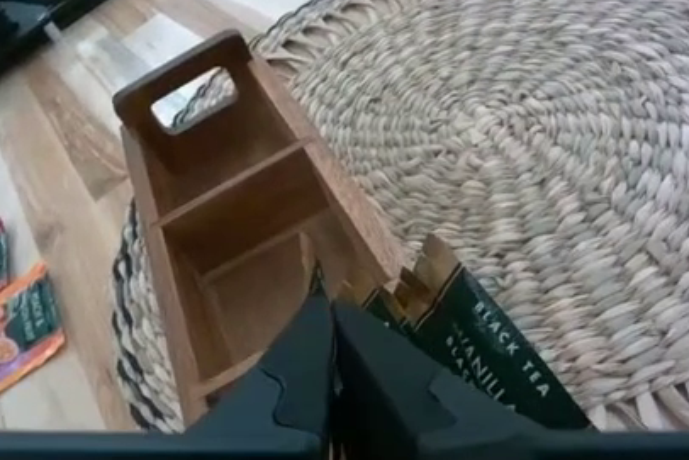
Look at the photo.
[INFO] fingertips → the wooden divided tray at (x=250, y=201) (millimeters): 115
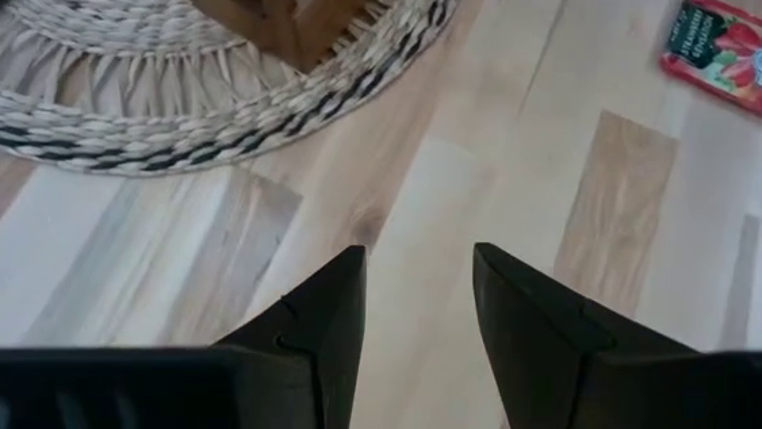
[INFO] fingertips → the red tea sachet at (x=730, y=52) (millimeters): 271
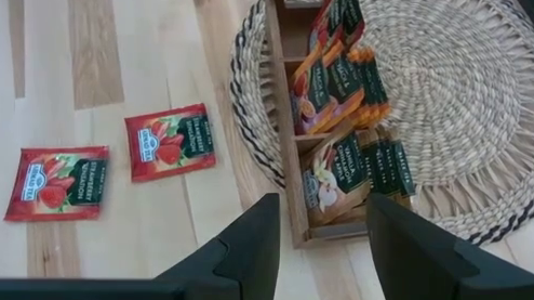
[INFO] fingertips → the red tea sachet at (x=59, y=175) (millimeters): 291
